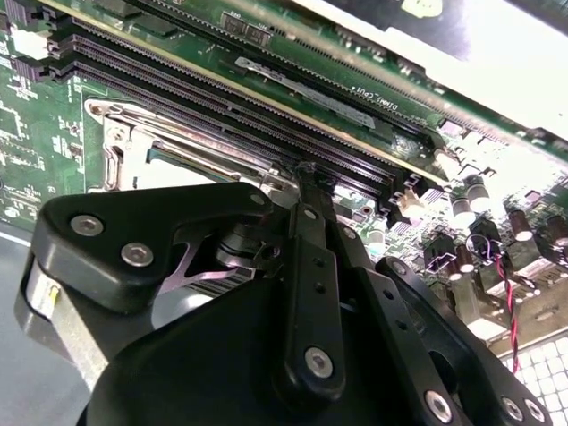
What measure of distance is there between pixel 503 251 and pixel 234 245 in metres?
0.132

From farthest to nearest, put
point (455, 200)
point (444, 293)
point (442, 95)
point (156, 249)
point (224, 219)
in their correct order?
point (444, 293)
point (455, 200)
point (224, 219)
point (156, 249)
point (442, 95)

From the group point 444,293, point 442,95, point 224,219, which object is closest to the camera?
point 442,95

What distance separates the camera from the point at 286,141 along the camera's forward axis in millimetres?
146

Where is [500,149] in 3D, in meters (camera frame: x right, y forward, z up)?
(0.081, 0.132, 0.024)

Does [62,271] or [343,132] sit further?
[343,132]

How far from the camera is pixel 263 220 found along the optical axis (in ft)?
0.360

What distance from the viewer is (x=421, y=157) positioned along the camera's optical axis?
0.112 m

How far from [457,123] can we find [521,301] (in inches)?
3.80

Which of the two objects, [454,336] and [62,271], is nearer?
[62,271]

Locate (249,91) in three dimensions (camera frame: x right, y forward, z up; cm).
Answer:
(-0.9, 9.6, 3.3)

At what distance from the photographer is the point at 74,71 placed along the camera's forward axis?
131 mm

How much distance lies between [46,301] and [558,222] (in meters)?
0.180

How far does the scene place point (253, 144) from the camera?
145 mm

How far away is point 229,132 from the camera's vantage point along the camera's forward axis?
0.144 m

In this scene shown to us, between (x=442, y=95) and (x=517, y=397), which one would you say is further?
(x=517, y=397)

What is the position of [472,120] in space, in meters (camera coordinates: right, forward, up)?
(0.027, 0.051, 0.013)

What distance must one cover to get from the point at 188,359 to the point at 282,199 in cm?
9.4

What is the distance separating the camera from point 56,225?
0.069 m

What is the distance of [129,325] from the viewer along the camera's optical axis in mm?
69

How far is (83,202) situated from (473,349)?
0.327ft

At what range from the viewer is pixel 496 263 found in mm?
145
